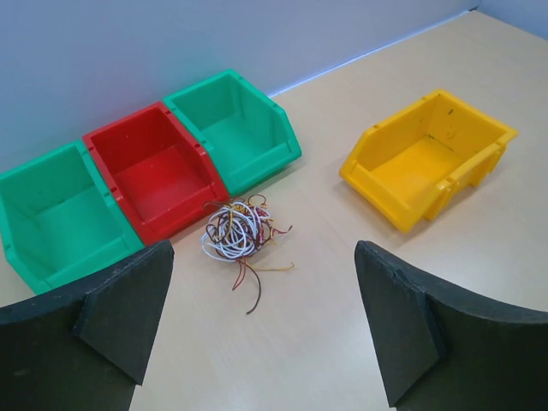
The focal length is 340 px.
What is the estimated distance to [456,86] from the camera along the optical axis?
572 millimetres

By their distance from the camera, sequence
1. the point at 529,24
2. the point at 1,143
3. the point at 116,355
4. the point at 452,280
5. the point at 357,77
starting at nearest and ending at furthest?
the point at 116,355, the point at 452,280, the point at 1,143, the point at 357,77, the point at 529,24

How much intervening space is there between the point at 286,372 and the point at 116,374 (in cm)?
26.7

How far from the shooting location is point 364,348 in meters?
0.340

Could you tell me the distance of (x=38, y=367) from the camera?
6.7 centimetres

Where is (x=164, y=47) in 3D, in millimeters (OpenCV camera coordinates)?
(-153, -223, 455)

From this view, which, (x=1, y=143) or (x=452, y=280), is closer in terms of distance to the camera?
(x=452, y=280)

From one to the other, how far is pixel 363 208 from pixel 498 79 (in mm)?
378

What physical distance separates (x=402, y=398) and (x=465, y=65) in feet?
2.216

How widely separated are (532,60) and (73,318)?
78.7 centimetres

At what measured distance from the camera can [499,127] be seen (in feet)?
1.316

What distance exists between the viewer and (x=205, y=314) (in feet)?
1.227

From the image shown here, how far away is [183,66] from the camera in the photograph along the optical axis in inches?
19.18

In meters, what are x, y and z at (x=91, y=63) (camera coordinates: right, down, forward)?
(-0.236, -0.186, 0.422)

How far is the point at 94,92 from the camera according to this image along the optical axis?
44.9 cm

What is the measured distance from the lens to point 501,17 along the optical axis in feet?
2.324

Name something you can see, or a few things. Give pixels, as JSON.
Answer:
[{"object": "cables", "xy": [237, 231]}]

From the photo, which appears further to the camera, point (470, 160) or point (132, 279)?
point (470, 160)
